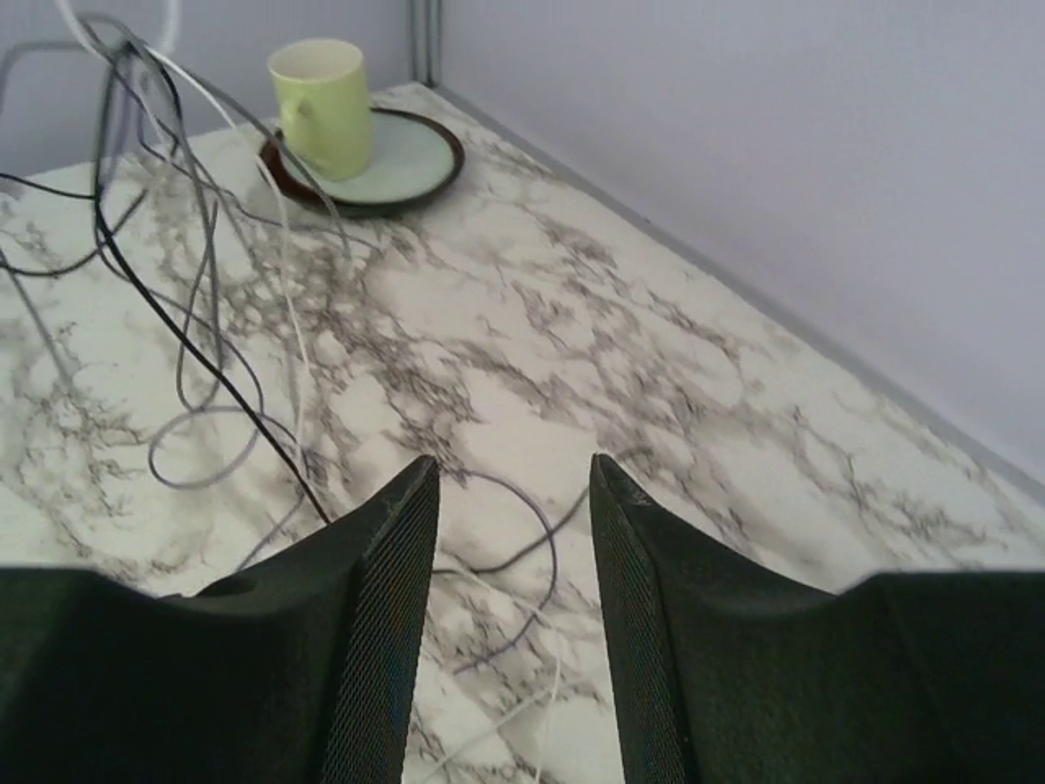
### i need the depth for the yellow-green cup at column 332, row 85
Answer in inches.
21.4 inches.

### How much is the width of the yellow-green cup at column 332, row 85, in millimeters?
81 millimeters.

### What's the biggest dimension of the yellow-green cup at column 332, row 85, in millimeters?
124 millimeters.

